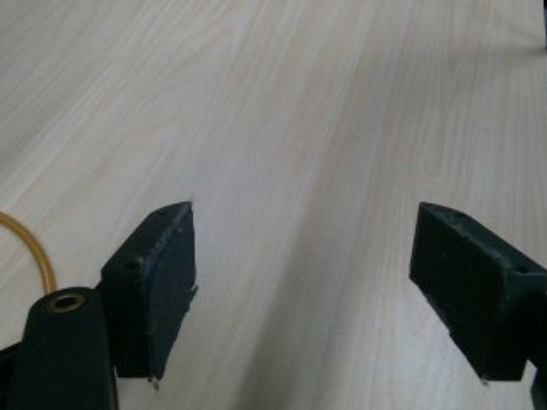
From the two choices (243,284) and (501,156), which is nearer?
(243,284)

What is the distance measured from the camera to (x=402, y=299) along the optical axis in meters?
0.182

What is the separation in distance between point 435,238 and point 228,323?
0.371 ft

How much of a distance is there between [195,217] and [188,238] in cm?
10.8

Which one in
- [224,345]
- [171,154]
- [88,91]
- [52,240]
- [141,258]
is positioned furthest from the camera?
[88,91]

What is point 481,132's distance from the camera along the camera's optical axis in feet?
0.786

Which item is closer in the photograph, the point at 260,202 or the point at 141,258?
the point at 141,258

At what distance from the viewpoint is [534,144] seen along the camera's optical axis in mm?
236

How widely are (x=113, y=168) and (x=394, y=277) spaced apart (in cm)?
17.0

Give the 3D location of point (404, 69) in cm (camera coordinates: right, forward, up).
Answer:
(9.5, 27.0, 9.9)

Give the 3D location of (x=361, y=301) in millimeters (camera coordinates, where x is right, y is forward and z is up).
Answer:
(43, 181, -47)

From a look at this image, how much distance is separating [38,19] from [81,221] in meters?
0.202

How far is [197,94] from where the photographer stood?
0.253m

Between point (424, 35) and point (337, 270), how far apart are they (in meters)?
0.213

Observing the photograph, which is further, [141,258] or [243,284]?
[243,284]

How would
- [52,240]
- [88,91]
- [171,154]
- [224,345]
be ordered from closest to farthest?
[224,345]
[52,240]
[171,154]
[88,91]

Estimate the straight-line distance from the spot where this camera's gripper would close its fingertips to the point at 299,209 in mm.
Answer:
95

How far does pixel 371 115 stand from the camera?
0.805 feet

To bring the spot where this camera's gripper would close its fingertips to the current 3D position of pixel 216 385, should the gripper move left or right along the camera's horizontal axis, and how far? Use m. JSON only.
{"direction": "left", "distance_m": 0.034}

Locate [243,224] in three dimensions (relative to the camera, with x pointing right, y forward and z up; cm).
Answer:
(-1.6, 20.2, -1.1)

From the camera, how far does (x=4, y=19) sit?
0.295 metres

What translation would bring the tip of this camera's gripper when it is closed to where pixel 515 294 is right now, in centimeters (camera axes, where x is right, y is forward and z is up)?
(3.6, -4.4, -0.9)

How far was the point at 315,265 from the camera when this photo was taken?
0.191m

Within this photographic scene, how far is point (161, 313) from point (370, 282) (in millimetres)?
132

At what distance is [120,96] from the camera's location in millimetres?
251

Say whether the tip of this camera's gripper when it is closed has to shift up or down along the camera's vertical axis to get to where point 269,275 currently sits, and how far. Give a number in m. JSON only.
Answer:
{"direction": "down", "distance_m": 0.028}

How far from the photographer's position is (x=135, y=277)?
0.229 feet
